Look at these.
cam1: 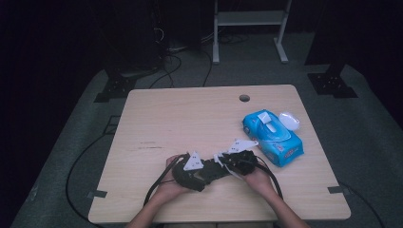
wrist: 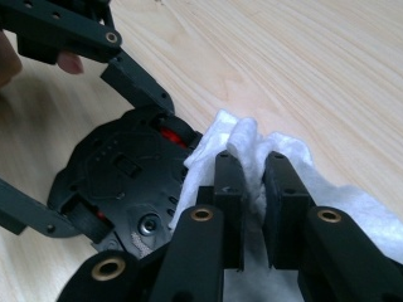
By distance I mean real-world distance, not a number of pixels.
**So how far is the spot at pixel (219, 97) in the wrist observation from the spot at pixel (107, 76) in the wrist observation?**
3.2 inches

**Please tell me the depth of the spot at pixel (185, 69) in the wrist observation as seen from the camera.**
8.4 inches, roughly.

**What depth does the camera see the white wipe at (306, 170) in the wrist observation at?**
3.8 inches, roughly.

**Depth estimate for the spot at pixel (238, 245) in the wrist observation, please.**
Its depth is about 2.8 inches.

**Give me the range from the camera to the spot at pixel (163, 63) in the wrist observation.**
Somewhere near 8.6 inches.

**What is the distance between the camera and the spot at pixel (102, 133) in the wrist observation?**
Somewhere near 5.4 inches.

